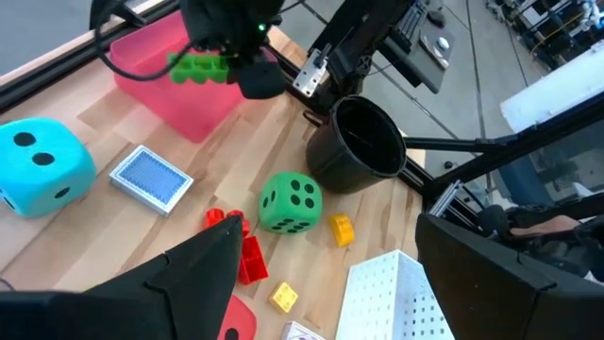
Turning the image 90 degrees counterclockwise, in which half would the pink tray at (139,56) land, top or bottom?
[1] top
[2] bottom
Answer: [2] bottom
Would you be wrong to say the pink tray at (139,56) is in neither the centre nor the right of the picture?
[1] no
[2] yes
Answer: [1] no
